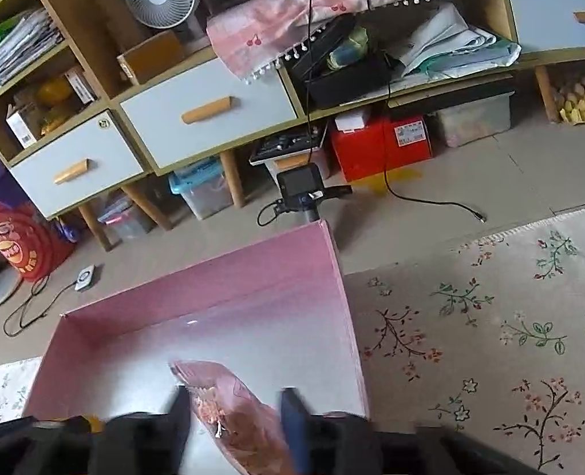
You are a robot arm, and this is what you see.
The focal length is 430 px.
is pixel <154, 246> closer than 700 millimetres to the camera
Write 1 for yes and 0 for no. 0
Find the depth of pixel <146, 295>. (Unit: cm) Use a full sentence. The depth of pixel <146, 295> is 33.4 centimetres.
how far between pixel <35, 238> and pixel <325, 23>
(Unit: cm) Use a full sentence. Pixel <325, 23> lies at a distance from pixel <35, 238> of about 108.8 centimetres.
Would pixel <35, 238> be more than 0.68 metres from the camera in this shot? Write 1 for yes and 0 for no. 1
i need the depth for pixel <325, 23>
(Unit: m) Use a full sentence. Seen from the camera, pixel <325, 23> lies at a depth of 0.813 metres.
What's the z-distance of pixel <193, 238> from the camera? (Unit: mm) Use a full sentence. In this image, the depth of pixel <193, 238> is roughly 1097 millimetres.
